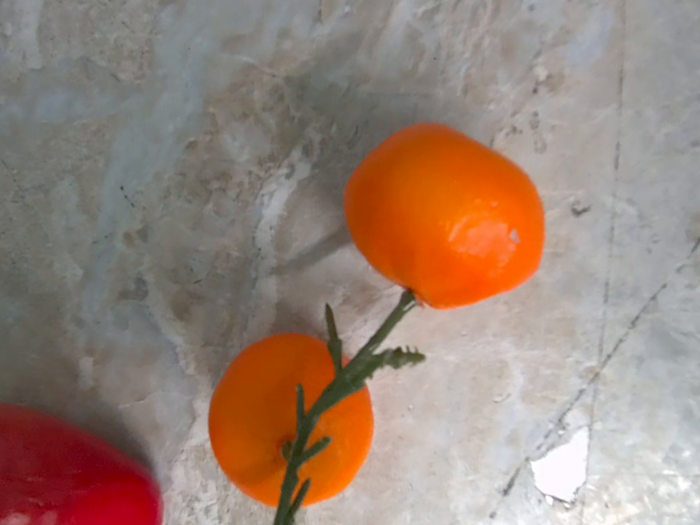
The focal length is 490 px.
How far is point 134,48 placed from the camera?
136 mm

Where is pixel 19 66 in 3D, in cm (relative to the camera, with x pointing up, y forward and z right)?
(5.1, 13.6, -9.4)

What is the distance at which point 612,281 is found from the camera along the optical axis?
0.455 ft

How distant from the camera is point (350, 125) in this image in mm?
137

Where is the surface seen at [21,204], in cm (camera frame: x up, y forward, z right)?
(1.6, 13.9, -9.8)

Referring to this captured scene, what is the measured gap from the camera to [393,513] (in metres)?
0.14

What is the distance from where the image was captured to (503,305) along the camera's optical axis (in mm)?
139

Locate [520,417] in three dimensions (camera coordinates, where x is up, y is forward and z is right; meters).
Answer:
(-0.042, 0.141, 0.047)

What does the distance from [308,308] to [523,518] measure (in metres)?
0.09

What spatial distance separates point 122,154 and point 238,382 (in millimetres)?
70

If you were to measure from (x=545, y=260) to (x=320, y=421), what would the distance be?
7.3cm

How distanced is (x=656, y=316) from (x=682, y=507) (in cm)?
5.2

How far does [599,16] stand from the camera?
5.30 inches

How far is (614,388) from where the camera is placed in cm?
14.1

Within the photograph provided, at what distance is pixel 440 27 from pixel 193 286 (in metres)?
0.09

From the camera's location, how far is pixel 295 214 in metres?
0.14

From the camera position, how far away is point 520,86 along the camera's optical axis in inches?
5.35
